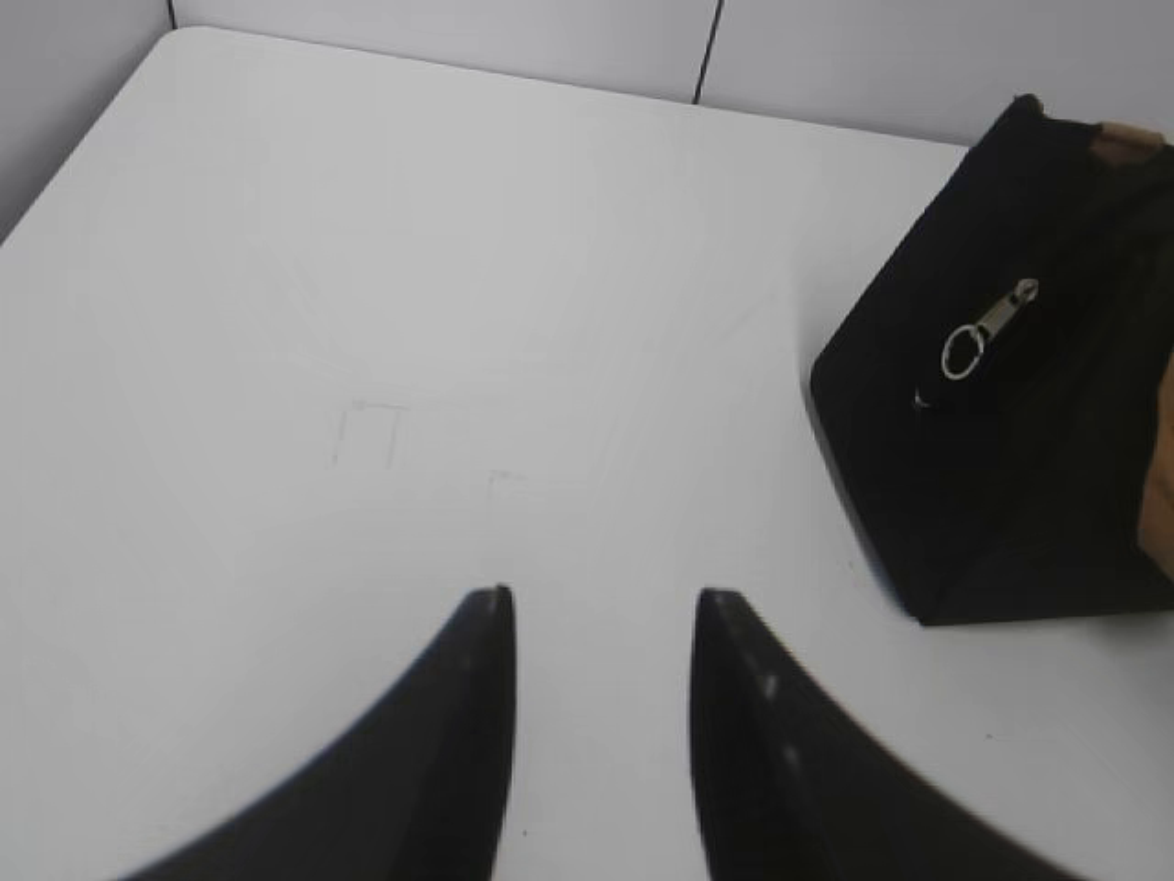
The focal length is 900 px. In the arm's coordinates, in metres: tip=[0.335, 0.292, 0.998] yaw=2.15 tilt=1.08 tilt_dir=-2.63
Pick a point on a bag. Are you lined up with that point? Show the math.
Bag: pixel (1007, 496)
Where the gripper would land if it went straight down: below the image
Offset right in the image: about 0.187 m
Offset up in the image: about 0.161 m
Image right, in the arm's axes = (cos(yaw), sin(yaw)) = (cos(2.15), sin(2.15)) = (-0.547, 0.837)
Image up, in the arm's axes = (-sin(yaw), cos(yaw)) = (-0.837, -0.547)
Move = offset right * image right + offset up * image up = 0.187 * (-0.547, 0.837) + 0.161 * (-0.837, -0.547) = (-0.237, 0.068) m
Target = tip + move = (0.335, 0.292) + (-0.237, 0.068) = (0.098, 0.360) m
Length of the move = sqrt((-0.237)^2 + 0.068^2) = 0.247 m
Lined up (within 0.02 m)? 0.247 >= 0.02, so no
